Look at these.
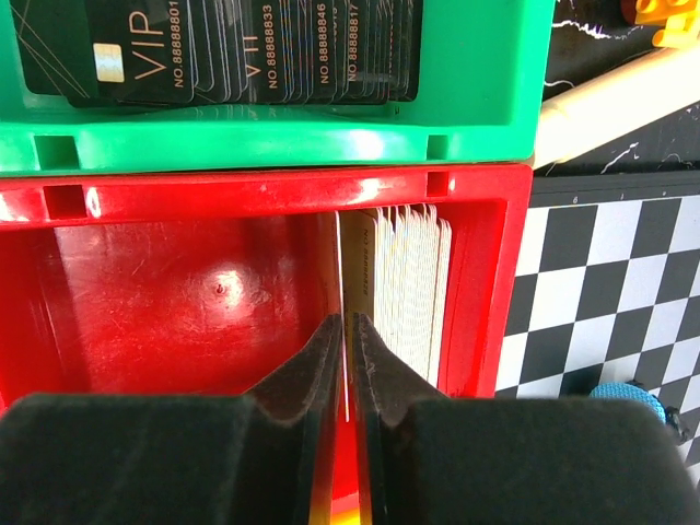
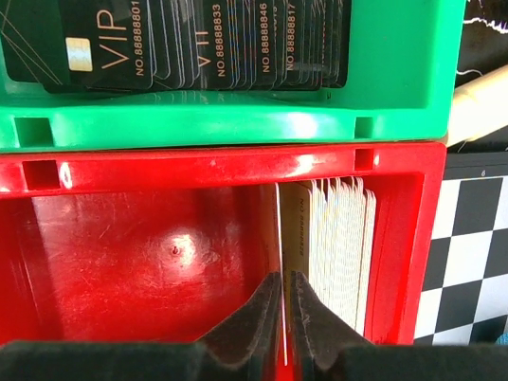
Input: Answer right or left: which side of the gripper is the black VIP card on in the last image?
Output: left
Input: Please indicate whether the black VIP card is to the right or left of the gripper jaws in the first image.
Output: left
